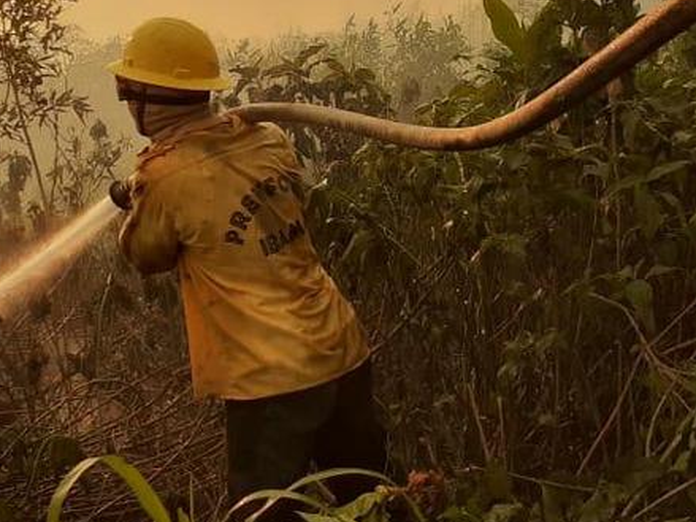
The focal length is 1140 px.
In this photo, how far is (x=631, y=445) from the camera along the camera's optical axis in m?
3.45

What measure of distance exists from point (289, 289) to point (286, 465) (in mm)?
549

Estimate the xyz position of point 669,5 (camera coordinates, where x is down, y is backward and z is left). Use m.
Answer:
(-0.43, -1.90, -0.54)

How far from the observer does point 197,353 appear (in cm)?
366

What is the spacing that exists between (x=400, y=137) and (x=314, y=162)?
213 centimetres

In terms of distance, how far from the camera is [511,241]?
336cm

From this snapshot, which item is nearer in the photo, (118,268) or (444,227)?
(444,227)

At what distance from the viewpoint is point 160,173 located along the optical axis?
3.60 meters

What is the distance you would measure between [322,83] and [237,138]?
140 centimetres

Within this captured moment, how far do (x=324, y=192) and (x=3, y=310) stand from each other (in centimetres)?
243

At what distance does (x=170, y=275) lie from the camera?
5485 millimetres

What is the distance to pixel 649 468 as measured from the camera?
2866 millimetres

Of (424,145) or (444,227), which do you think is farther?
(444,227)

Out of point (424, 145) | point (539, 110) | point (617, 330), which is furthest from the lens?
point (617, 330)

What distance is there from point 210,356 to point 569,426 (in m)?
1.15

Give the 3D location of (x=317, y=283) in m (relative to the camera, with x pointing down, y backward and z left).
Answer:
(0.07, -3.71, 0.10)

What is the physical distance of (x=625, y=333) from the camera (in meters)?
3.59

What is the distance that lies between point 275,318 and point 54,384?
1.41 m

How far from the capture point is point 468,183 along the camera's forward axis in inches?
147

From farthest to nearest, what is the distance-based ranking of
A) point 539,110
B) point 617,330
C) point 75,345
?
1. point 75,345
2. point 617,330
3. point 539,110

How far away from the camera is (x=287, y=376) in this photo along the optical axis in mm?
3505

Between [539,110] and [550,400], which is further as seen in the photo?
[550,400]

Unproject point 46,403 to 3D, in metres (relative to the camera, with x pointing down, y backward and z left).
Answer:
(0.57, -4.55, 1.20)
